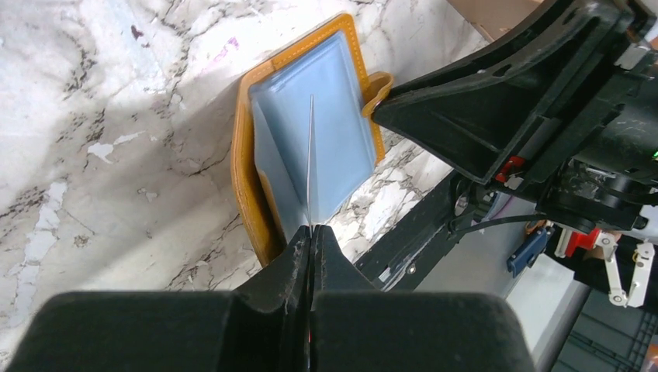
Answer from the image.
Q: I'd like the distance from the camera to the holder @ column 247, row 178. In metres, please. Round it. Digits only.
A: 0.13
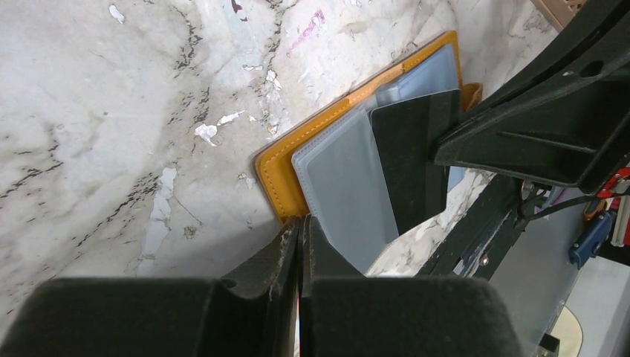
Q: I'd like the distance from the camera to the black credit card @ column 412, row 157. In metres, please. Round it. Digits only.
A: 0.18
